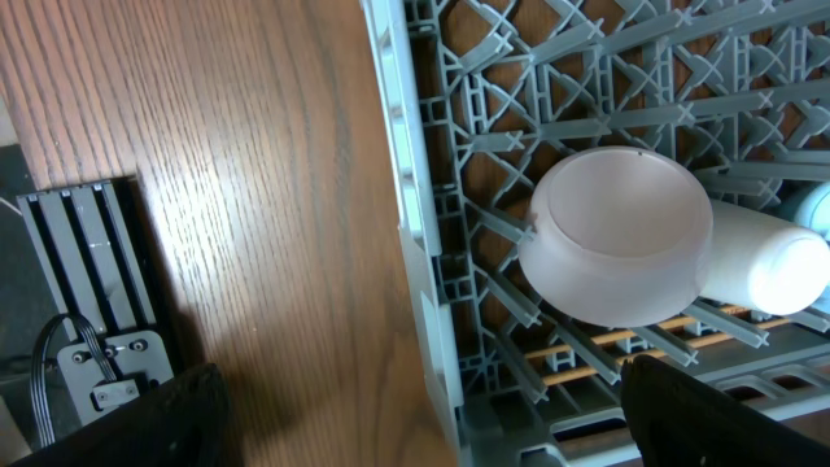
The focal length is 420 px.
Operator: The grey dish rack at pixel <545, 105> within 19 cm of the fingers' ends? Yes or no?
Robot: No.
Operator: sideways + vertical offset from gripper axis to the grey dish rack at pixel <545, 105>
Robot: Right 9.3 cm, up 2.2 cm.
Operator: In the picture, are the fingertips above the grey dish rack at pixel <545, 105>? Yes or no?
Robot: No.
